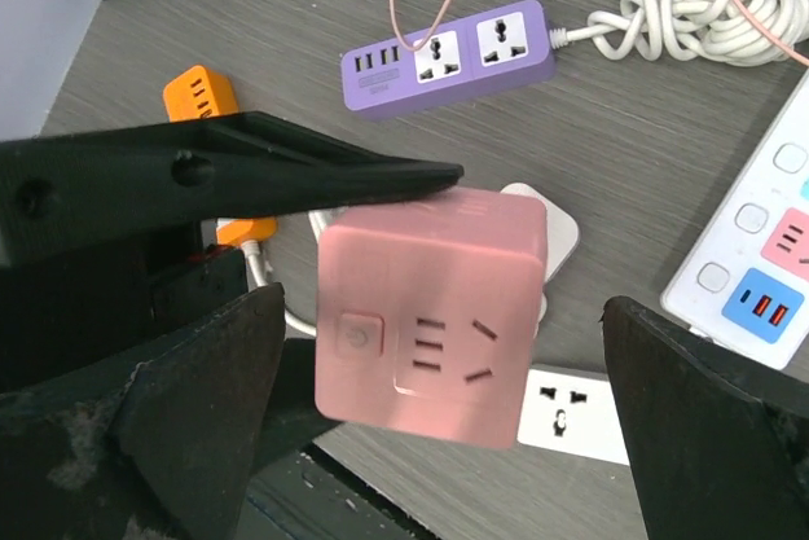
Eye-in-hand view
which way does the purple power strip move in the image to get to the pink cube-shaped plastic socket adapter, up or down?
(1) up (2) down
(2)
Does the purple power strip span less than 0.03 m in width?
(1) Yes (2) No
(2)
Relative to the camera, is the pink cube-shaped plastic socket adapter closer or farther than the purple power strip?
(1) farther (2) closer
(2)
